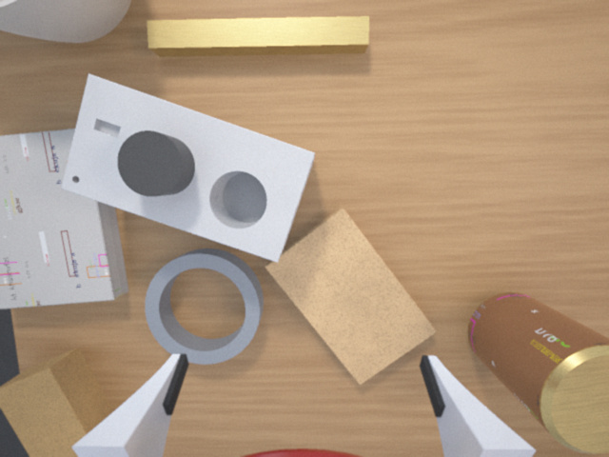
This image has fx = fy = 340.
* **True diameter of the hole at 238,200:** 3.9 centimeters
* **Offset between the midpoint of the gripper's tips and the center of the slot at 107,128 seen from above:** 17.0 centimeters
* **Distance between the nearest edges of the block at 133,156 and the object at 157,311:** 2.6 centimeters
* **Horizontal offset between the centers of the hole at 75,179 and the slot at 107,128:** 4.1 centimeters
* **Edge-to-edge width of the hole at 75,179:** 0.5 centimeters
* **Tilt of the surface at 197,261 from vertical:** 90°
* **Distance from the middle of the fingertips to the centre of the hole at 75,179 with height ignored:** 17.3 centimeters
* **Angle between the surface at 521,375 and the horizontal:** 90°
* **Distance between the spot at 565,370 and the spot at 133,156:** 29.3 centimeters
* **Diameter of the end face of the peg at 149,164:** 3.9 centimeters
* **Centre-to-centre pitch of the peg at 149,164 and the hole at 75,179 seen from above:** 6.3 centimeters
